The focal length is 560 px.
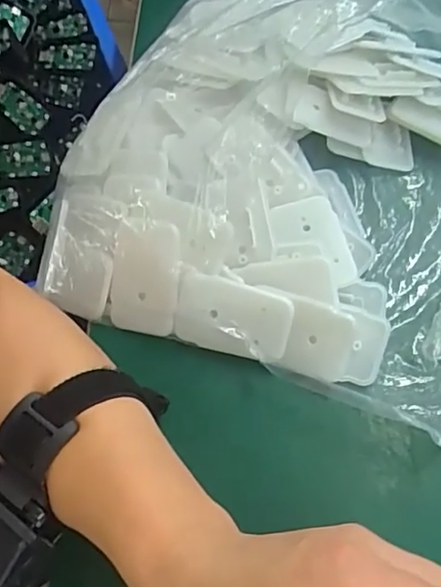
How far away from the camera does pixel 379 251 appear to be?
0.37m

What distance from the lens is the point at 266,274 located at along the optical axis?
13.33 inches

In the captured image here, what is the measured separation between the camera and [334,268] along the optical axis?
0.35 metres

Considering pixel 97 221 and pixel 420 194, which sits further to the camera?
pixel 420 194

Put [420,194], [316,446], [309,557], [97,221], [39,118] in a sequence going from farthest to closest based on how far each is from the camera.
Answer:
1. [39,118]
2. [420,194]
3. [97,221]
4. [316,446]
5. [309,557]

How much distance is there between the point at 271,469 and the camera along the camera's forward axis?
32.2cm

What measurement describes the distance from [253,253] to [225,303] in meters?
0.04

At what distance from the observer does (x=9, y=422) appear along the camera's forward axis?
272 mm

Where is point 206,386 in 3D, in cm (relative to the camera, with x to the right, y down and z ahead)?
(-0.8, 5.7, 34.1)

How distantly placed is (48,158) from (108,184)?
8.41 inches

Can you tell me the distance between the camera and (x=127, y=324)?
353mm

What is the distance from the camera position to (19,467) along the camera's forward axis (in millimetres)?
262

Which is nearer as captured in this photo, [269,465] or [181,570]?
[181,570]

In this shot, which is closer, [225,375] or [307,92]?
[225,375]

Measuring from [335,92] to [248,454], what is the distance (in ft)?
0.84

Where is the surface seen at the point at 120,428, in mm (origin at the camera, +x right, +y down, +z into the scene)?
(-47, 64, 265)

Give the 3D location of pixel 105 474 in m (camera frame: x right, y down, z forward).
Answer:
(-0.050, 0.080, 0.247)

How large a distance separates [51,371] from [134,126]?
0.18 metres

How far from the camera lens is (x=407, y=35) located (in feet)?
1.36

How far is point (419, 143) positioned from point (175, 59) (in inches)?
7.39

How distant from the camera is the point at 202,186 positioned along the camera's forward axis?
36.6 centimetres

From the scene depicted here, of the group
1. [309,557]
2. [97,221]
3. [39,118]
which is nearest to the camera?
[309,557]

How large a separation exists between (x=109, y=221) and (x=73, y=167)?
0.07 meters
